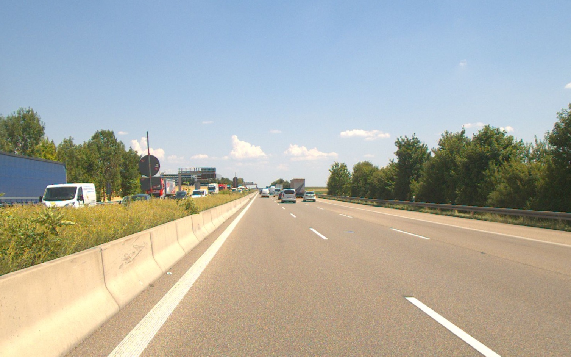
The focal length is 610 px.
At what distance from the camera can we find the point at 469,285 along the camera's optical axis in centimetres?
1035

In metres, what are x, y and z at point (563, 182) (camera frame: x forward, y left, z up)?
(34.20, -15.44, -0.21)

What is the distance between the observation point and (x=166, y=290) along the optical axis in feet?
31.0

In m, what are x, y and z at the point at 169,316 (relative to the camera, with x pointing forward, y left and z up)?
(7.54, 1.44, -1.63)

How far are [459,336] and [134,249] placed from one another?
17.5 ft

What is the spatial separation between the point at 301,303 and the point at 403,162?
63.9 meters

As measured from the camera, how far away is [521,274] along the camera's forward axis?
39.1 ft

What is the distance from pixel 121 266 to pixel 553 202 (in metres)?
31.9

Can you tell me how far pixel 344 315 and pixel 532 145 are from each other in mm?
36731

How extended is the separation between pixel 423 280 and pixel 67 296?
263 inches

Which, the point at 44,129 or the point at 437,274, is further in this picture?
the point at 44,129

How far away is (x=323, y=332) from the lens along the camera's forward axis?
6.73 meters

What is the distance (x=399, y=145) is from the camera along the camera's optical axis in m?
72.3

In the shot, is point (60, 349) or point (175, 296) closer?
point (60, 349)

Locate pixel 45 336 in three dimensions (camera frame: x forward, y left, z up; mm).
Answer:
(5405, 2142, -1344)

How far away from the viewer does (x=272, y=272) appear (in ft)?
38.9

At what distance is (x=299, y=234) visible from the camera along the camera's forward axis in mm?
22821

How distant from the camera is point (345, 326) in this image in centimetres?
710

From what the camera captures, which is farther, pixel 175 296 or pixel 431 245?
pixel 431 245

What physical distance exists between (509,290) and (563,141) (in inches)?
1086

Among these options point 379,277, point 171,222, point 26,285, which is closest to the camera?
point 26,285

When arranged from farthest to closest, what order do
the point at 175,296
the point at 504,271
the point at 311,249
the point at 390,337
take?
the point at 311,249 → the point at 504,271 → the point at 175,296 → the point at 390,337

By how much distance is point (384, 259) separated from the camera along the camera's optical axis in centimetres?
1448
